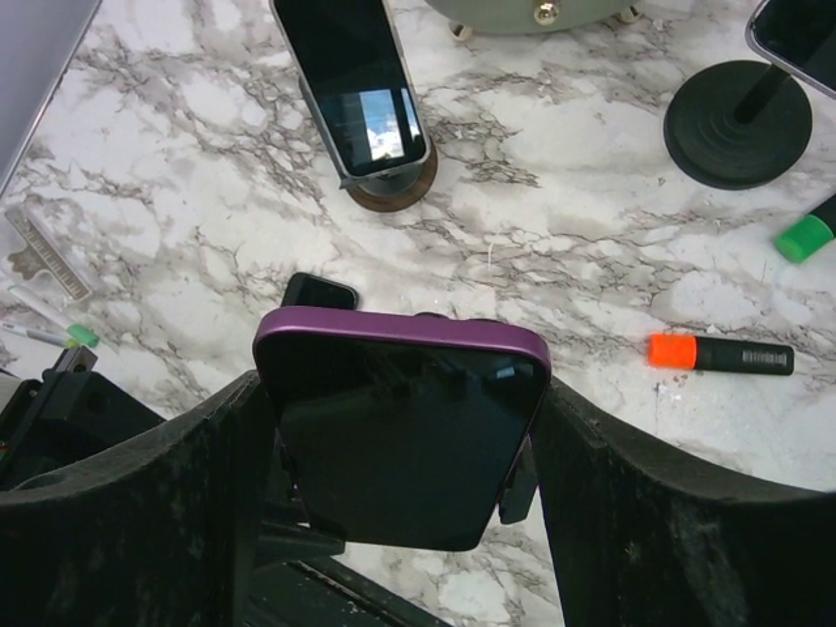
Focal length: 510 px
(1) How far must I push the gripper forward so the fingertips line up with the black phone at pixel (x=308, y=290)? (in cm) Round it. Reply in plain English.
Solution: The forward distance from the fingertips along the approach axis to the black phone at pixel (x=308, y=290) is 25 centimeters.
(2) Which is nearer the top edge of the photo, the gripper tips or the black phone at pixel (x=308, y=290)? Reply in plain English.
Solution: The black phone at pixel (x=308, y=290) is closer to the top edge than the gripper tips.
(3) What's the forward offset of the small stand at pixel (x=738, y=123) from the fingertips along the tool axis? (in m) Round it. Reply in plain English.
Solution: Measured along the approach axis, the fingertips are short of the small stand at pixel (x=738, y=123) by 0.31 meters.
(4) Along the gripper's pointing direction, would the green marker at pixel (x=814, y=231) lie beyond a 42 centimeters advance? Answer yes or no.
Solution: No.
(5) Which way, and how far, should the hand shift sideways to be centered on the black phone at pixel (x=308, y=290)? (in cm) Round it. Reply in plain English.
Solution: To line the gripper up with the black phone at pixel (x=308, y=290), it needs to move 10 centimeters to the left.
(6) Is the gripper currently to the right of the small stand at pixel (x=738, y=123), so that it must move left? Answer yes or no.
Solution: No.
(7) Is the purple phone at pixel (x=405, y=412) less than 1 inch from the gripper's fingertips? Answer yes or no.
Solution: Yes.
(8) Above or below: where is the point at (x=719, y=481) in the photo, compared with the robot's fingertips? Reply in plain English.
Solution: In the photo, the point at (x=719, y=481) is below the robot's fingertips.
